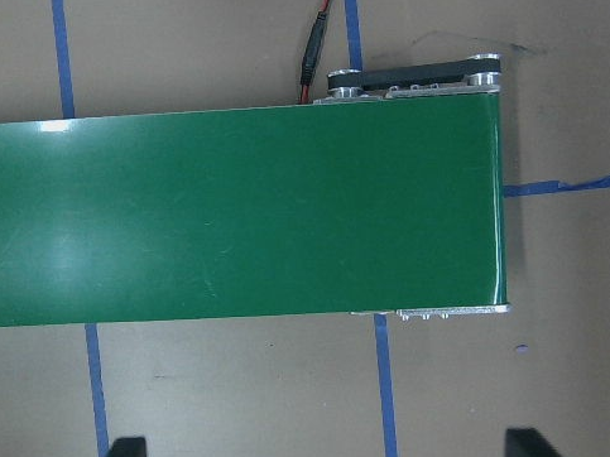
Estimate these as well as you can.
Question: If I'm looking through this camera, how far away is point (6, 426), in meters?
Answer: approximately 0.497 m

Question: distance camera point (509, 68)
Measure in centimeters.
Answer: approximately 48.5 cm

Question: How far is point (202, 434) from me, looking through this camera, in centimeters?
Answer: approximately 49.9 cm

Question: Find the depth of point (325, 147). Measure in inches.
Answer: approximately 16.6 in

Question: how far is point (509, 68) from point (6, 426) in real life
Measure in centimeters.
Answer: approximately 52.3 cm

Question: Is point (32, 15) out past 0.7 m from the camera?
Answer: no

